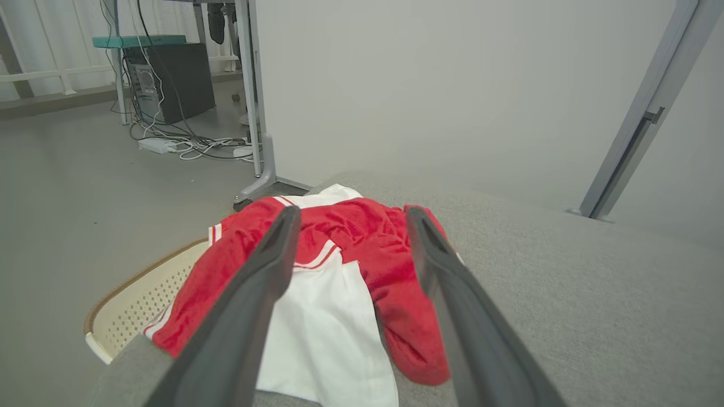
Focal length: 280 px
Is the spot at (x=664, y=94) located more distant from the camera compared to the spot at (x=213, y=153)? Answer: no
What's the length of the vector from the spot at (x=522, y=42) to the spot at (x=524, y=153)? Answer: about 25.6 centimeters
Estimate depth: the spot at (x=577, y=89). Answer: about 58.7 centimeters
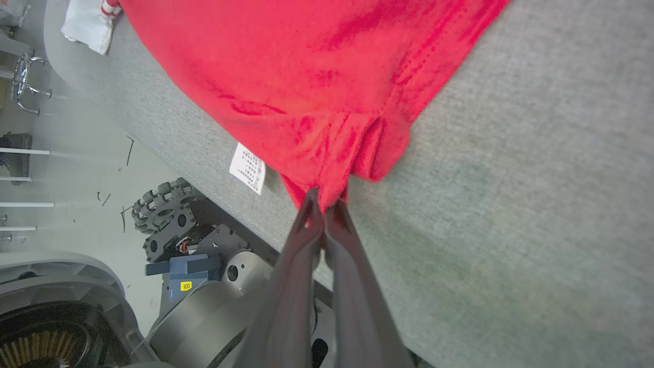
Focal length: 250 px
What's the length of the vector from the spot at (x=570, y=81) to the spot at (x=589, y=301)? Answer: about 7.7 centimeters
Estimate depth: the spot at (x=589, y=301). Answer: about 8.2 centimeters
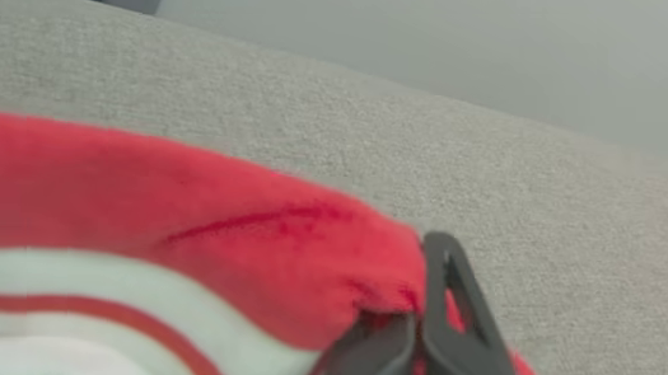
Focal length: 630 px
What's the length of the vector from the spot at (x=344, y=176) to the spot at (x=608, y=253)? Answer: about 15.6 centimeters
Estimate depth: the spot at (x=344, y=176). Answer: about 25.7 centimeters
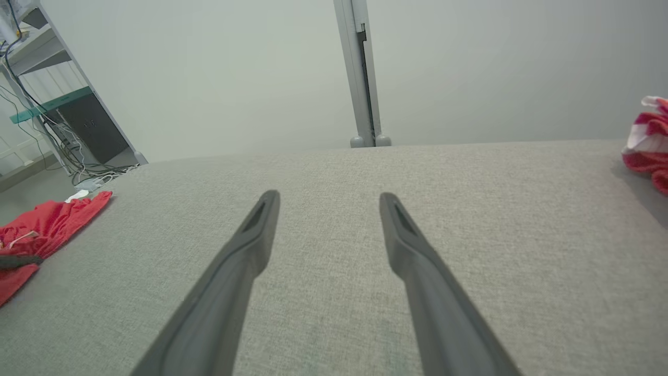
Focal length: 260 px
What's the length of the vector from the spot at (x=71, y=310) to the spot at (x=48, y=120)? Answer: about 228.3 centimeters
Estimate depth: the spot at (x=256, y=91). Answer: about 72.8 centimeters
